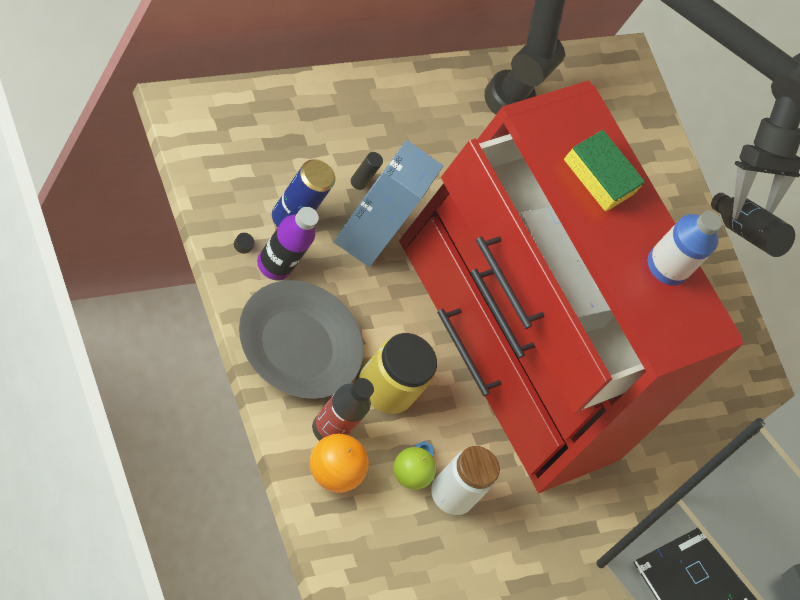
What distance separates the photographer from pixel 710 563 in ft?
12.930

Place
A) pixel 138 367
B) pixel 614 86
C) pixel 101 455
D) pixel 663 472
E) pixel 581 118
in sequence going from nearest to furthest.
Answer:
pixel 101 455
pixel 581 118
pixel 663 472
pixel 614 86
pixel 138 367

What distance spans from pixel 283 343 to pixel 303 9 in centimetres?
53.3

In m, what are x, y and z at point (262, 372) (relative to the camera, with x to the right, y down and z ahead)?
(-0.193, 0.102, 3.810)

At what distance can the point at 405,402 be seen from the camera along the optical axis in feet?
12.620

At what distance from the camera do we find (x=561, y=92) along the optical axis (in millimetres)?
3765

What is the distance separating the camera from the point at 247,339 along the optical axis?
12.561ft

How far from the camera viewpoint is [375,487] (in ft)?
12.512

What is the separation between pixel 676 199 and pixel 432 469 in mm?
723

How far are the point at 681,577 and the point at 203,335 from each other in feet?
4.037

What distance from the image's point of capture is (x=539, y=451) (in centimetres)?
385.7

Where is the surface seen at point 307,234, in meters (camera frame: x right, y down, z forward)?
(-0.131, -0.092, 3.822)

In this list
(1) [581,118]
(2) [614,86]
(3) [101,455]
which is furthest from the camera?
(2) [614,86]

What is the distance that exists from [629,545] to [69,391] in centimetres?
86.5

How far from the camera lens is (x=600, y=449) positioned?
3.846 metres

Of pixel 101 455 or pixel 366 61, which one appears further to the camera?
pixel 366 61

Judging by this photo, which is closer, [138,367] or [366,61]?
[366,61]

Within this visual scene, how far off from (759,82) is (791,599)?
6.943 ft

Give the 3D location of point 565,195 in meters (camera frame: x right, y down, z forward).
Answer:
(0.225, -0.142, 3.683)

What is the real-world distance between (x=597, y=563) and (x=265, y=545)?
0.937 meters

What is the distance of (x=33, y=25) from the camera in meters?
4.994

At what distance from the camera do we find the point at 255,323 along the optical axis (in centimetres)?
385.3
